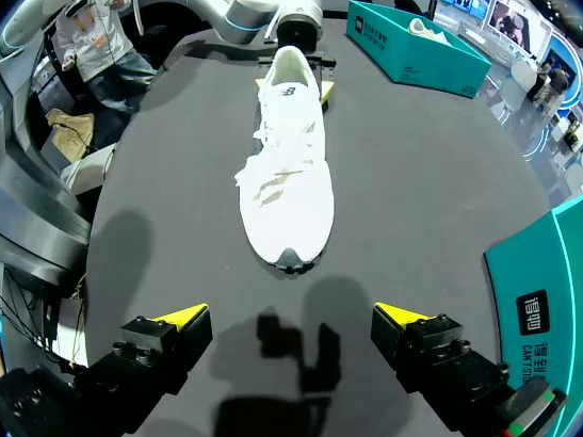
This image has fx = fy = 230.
<question>will need to grip the white shoe, how wide is it
In cm, please. A rough figure will do.</question>
<answer>For the white shoe, the width is 9 centimetres.</answer>
<question>The dark table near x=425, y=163 or the white shoe, which one's closer?</question>
<answer>Looking at the white shoe and the dark table, the camera sits closer to the white shoe.</answer>
<question>Give me the direct distance from the dark table to the white shoe near x=285, y=174. In cm, please. A rough figure will do.</question>
<answer>The estimated distance from the white shoe to the dark table is 24 centimetres.</answer>
